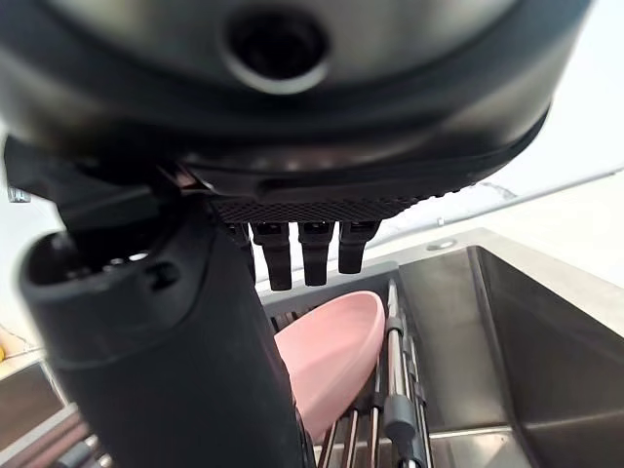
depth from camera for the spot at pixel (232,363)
Roughly 0.058 m
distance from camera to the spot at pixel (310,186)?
Roughly 0.060 m
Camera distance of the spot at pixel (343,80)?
Roughly 0.043 m
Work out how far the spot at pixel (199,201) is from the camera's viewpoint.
Roughly 0.060 m
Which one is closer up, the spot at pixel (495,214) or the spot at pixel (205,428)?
The spot at pixel (205,428)
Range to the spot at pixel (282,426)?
Roughly 0.071 m
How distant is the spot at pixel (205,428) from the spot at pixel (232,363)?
Roughly 0.012 m
